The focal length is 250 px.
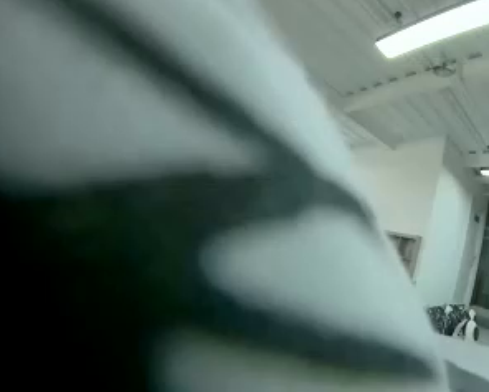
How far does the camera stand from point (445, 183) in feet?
8.55

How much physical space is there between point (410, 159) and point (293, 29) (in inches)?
95.71

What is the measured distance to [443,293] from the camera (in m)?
2.69

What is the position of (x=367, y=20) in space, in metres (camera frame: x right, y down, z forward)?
(0.912, -1.526, 1.678)

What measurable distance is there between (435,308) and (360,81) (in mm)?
3079

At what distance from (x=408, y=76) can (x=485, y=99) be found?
35.34 inches

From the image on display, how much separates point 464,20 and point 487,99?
4.833ft

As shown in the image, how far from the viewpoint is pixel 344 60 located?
7.566 ft

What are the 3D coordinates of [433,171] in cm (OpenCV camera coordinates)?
(245.1, -34.7, 263.0)

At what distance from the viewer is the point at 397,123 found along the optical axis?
9.680 ft

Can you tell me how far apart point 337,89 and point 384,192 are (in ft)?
5.59

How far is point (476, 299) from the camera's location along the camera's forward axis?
3.15 m

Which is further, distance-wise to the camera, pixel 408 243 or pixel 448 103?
pixel 408 243

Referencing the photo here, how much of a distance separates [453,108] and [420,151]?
0.96 meters

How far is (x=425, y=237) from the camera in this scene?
8.175 feet

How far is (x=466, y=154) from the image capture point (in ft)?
8.97

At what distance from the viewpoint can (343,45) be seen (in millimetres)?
2111

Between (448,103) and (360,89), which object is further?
(360,89)

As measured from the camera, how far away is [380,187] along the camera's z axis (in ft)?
11.29

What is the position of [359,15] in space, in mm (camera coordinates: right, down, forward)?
(834, -1557, 1681)
